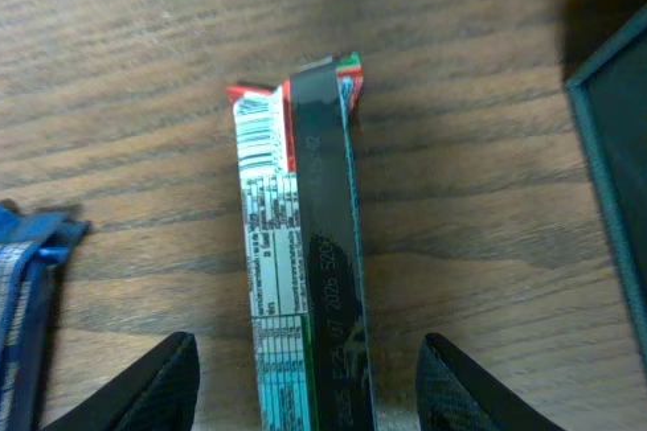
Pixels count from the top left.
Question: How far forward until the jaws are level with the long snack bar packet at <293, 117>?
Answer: 0.037 m

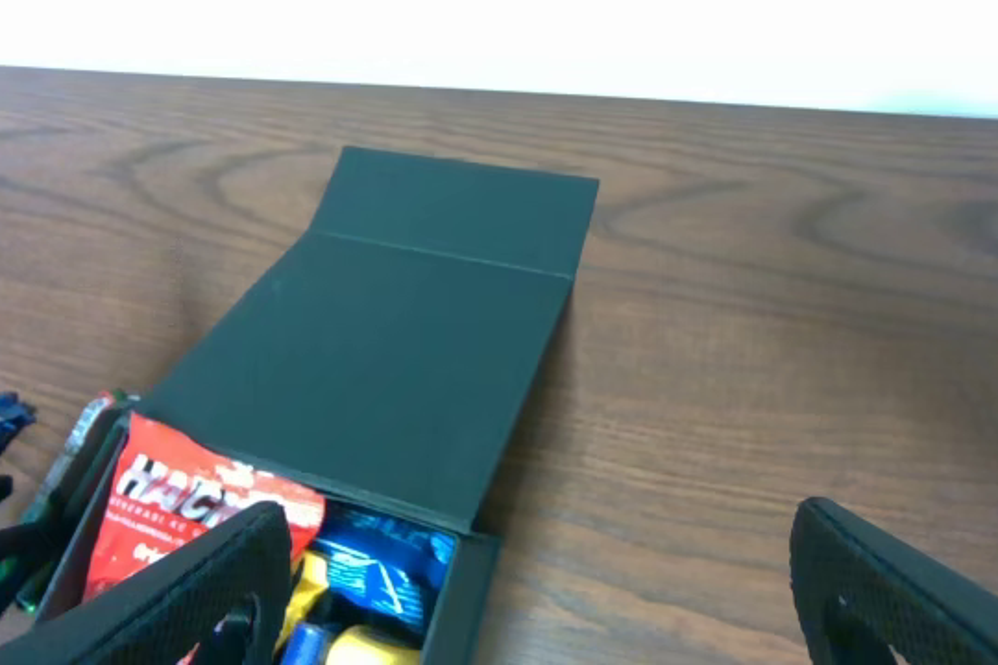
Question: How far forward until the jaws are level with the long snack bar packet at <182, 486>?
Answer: 0.170 m

